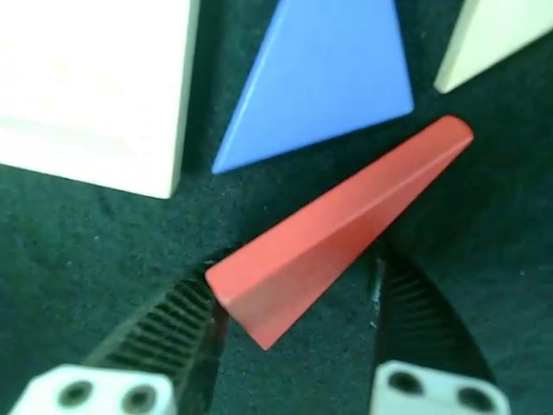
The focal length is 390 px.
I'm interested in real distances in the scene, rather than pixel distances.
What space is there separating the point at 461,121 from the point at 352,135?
0.025 metres

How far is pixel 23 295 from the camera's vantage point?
132 mm

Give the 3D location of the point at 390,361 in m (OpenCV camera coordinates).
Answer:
(0.024, 0.033, 0.080)

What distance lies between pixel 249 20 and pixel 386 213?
2.09 inches

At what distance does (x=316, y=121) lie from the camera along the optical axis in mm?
84

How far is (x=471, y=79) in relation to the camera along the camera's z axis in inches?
3.42

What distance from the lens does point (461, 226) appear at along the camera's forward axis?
4.26 inches

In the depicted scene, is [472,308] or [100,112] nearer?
[100,112]

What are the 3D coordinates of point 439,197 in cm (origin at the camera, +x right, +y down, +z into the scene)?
(4.4, -0.1, 10.4)

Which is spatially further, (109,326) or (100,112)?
(109,326)

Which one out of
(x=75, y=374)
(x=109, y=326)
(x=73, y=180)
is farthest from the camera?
(x=109, y=326)

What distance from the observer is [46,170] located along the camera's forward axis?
97 mm

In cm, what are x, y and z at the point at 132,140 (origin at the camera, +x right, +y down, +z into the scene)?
(-3.2, -1.4, 9.1)

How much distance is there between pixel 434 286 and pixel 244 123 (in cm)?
6.3

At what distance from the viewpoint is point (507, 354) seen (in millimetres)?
136

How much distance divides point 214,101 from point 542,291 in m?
0.112

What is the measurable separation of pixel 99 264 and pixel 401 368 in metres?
0.093

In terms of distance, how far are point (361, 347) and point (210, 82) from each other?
103 mm

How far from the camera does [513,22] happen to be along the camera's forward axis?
7.3cm

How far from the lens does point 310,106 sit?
0.082m

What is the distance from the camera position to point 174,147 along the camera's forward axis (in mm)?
90

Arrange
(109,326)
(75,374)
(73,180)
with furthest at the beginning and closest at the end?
(109,326), (73,180), (75,374)

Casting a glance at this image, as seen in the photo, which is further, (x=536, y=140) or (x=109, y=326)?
(x=109, y=326)
